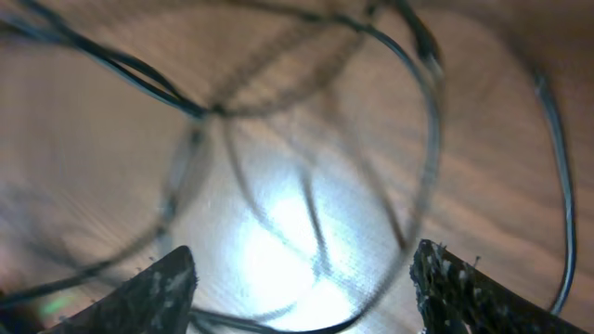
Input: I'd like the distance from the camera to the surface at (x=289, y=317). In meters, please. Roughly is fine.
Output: 0.26 m
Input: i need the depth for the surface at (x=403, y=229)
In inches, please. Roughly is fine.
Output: 8 in
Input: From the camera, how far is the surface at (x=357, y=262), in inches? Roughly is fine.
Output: 9 in
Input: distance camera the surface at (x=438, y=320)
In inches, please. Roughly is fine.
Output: 3 in
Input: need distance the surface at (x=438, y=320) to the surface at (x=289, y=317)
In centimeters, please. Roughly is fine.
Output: 20 cm
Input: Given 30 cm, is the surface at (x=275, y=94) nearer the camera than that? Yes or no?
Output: yes
